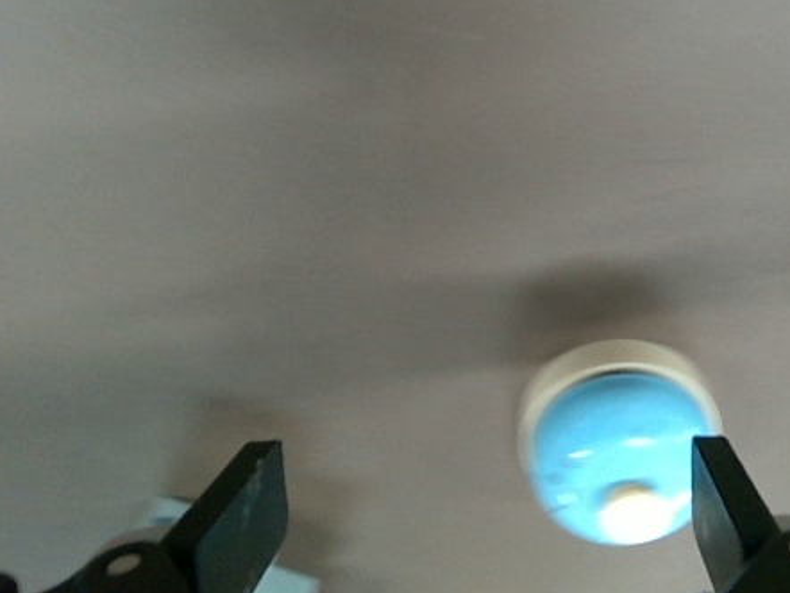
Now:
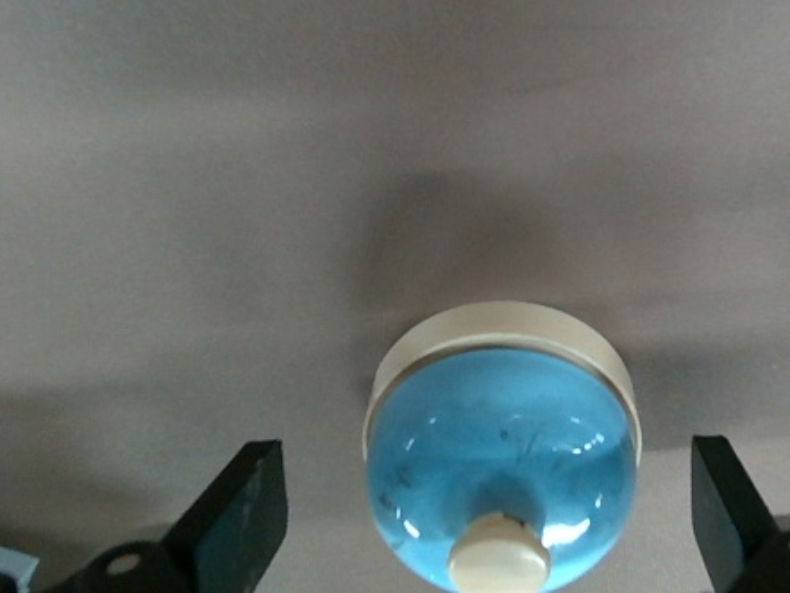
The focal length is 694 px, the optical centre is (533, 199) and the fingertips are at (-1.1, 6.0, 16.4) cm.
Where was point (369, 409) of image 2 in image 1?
[530, 416]
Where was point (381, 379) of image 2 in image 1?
[539, 395]
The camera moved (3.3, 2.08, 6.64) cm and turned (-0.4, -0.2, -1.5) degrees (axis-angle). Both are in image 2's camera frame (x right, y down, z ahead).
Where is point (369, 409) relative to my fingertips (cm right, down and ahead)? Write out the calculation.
In image 1: (530, 416)
Lens distortion: small
Corrected for the turn = (530, 416) rotated by (0.4, 0.2, 1.5) degrees = (527, 411)
Shift in x = 527 - 369 = 158 px
Pixels from centre = 527 - 533 = -6 px
Depth = (focal length * move right - pixels from centre * move ahead) / shift = (694 * 3.3 - (-6) * 6.64) / 158 = (2290.2 - (-39.84)) / 158 = 2330.04 / 158 = 14.7 cm
Right of the camera = (x - centre x) * depth / focal length = (369 - 533) * 14.7 / 694 = -3.5 cm
Down from the camera = (y - centre y) * depth / focal length = (409 - 199) * 14.7 / 694 = 4.4 cm
From the fingertips = (right, down, depth) - fingertips = (-3.5, 4.4, 14.7) - (-1.1, 6.0, 16.4) = (-2.4, -1.6, -1.7) cm
Would the fingertips close on that exact spot? maybe
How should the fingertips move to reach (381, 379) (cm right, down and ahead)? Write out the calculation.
In image 1: (539, 395)
Lens distortion: small
Corrected for the turn = (539, 395) rotated by (0.4, 0.2, 1.5) degrees = (536, 390)
Shift in x = 536 - 381 = 155 px
Pixels from centre = 536 - 533 = 3 px
Depth = (focal length * move right - pixels from centre * move ahead) / shift = (694 * 3.3 - 3 * 6.64) / 155 = (2290.2 - 19.92) / 155 = 2270.28 / 155 = 14.6 cm
Right of the camera = (x - centre x) * depth / focal length = (381 - 533) * 14.6 / 694 = -3.2 cm
Down from the camera = (y - centre y) * depth / focal length = (379 - 199) * 14.6 / 694 = 3.8 cm
From the fingertips = (right, down, depth) - fingertips = (-3.2, 3.8, 14.6) - (-1.1, 6.0, 16.4) = (-2.1, -2.2, -1.8) cm
Would the fingertips close on that exact spot? no
